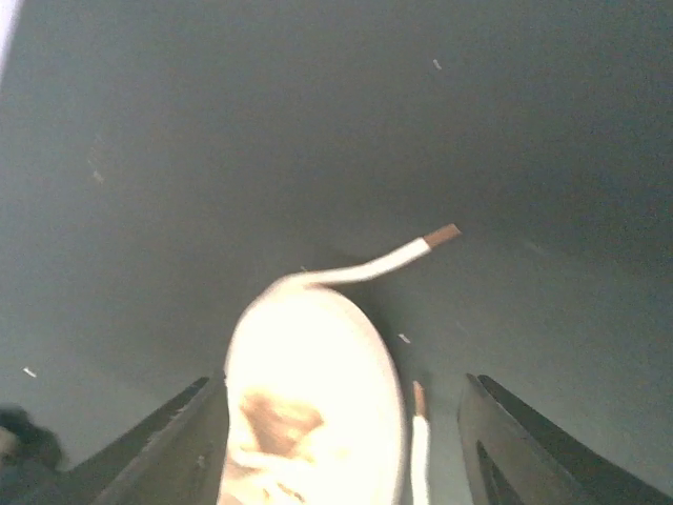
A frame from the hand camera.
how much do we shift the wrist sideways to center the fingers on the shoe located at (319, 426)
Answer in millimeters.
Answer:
11 millimeters left
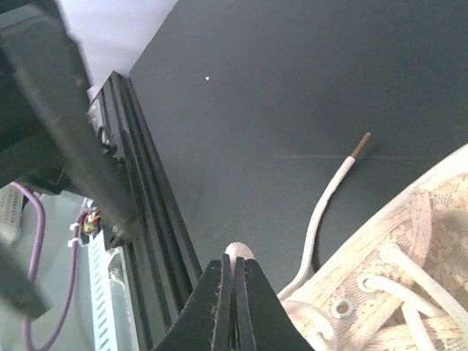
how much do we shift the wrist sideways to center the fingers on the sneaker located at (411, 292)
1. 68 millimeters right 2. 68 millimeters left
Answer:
1
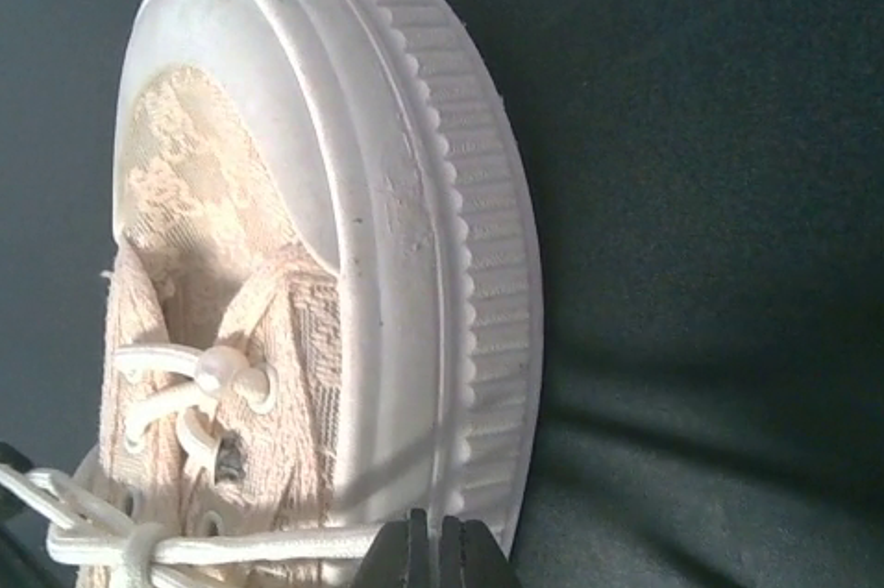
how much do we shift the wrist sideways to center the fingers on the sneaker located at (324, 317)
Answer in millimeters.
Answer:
18 millimeters left
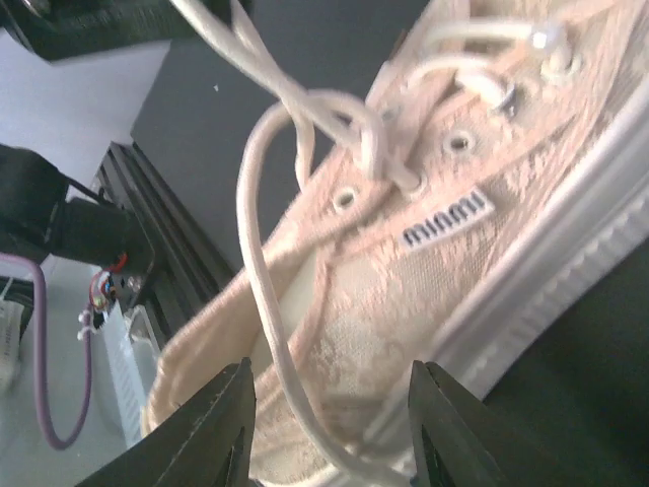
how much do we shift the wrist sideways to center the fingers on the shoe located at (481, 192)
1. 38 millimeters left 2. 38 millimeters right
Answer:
2
